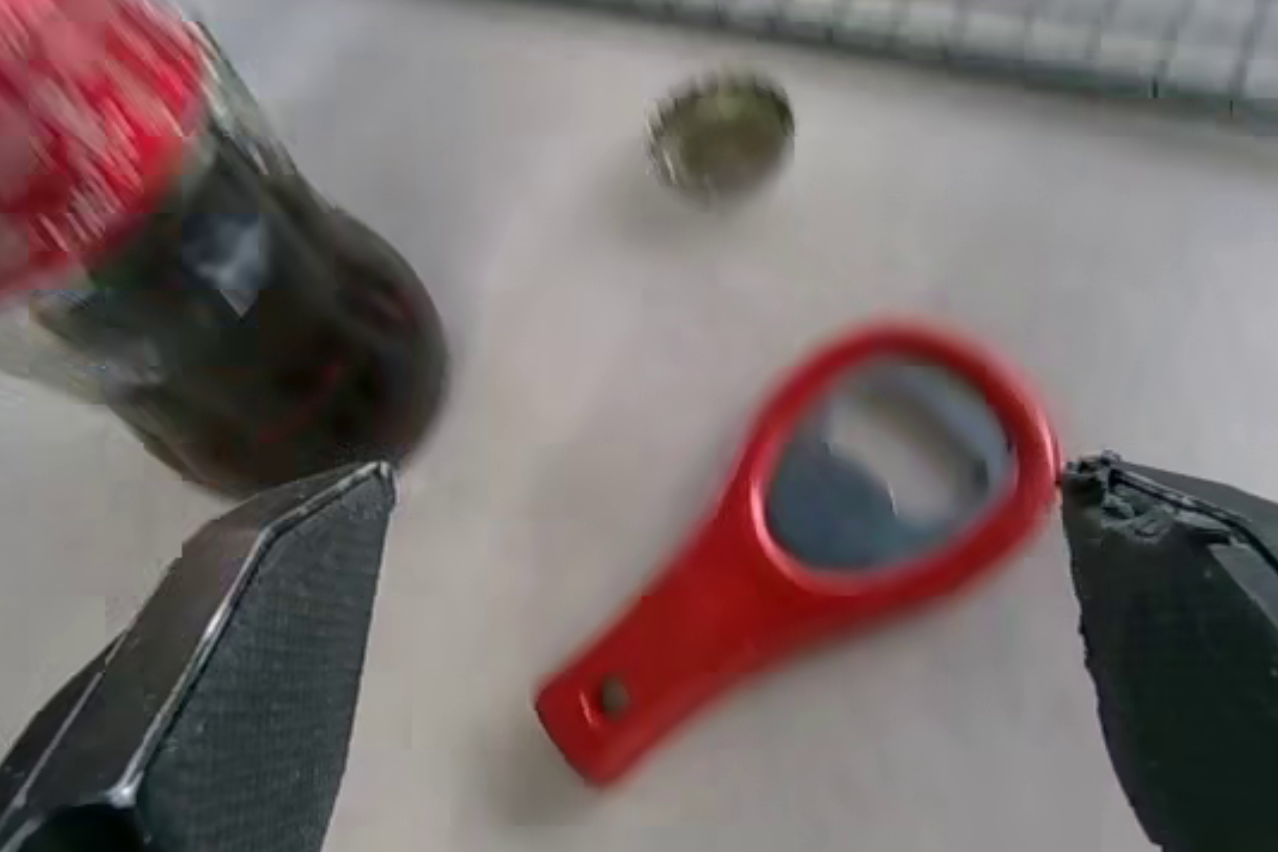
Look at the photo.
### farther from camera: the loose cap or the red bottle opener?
The loose cap.

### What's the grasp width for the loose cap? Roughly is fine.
~3 cm.

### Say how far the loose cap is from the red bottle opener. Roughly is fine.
~9 cm.

